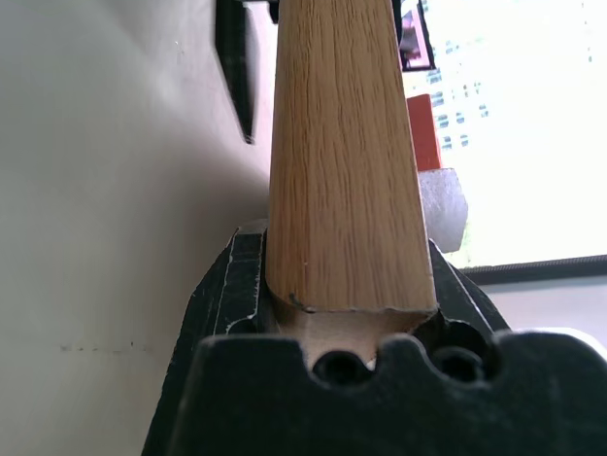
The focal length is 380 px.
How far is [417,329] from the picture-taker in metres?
0.071

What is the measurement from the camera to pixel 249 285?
0.229 feet

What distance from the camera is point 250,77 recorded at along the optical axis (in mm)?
155

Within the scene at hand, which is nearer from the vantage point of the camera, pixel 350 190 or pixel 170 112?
pixel 350 190

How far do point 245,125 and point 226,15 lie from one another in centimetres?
4.5

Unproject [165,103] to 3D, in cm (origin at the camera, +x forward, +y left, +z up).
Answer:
(16.6, 6.0, 5.4)

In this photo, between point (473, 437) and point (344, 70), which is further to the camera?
point (344, 70)

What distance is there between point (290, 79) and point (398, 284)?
0.049m

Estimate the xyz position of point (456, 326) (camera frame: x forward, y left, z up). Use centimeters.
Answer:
(6.3, -2.5, -1.6)

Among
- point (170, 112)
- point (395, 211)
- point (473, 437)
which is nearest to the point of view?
point (473, 437)

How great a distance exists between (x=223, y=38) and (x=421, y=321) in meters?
0.138

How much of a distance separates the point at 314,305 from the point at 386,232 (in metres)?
0.018

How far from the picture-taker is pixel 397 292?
2.51 inches

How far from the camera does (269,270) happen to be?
0.070 metres

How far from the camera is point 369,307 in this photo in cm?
6.3

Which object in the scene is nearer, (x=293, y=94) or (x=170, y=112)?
(x=293, y=94)

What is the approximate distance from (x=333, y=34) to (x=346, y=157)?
0.114 ft

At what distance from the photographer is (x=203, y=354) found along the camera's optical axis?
0.193ft

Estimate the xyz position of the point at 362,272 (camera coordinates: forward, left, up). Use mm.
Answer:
(64, -10, -7)

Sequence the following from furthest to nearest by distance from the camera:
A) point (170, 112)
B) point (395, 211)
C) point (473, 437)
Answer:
point (170, 112)
point (395, 211)
point (473, 437)

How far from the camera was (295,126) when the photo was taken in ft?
0.252

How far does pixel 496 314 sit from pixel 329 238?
0.032m

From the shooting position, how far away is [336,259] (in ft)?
0.213
